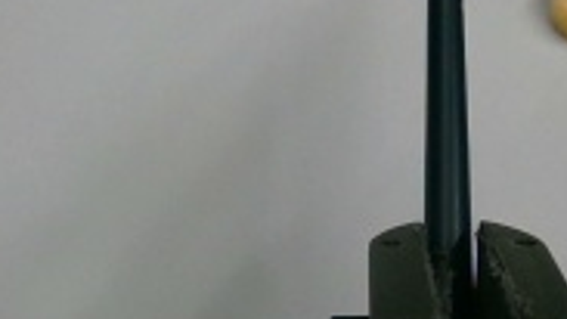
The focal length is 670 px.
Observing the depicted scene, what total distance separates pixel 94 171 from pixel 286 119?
6.0 centimetres

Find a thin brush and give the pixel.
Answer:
(444, 54)

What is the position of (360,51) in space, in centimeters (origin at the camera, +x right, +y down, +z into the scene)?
(2.6, -3.5, 22.5)

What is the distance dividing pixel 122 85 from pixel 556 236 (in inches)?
5.65

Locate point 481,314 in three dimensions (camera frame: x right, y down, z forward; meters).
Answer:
(0.026, 0.020, 0.085)

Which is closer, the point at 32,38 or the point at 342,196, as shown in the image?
the point at 342,196

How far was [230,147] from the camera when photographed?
0.21 metres

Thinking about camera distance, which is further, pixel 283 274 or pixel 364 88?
pixel 364 88

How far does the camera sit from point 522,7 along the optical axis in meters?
0.23

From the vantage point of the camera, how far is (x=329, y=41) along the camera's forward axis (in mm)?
227

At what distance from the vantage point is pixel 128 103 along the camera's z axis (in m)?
0.22

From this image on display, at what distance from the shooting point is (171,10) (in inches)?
9.31

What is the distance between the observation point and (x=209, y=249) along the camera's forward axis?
20.2 centimetres

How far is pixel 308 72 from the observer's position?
0.22 meters

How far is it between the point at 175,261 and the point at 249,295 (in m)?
0.02

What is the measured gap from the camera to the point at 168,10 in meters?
0.24

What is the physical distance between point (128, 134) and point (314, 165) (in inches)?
2.28

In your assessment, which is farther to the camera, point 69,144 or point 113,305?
point 69,144
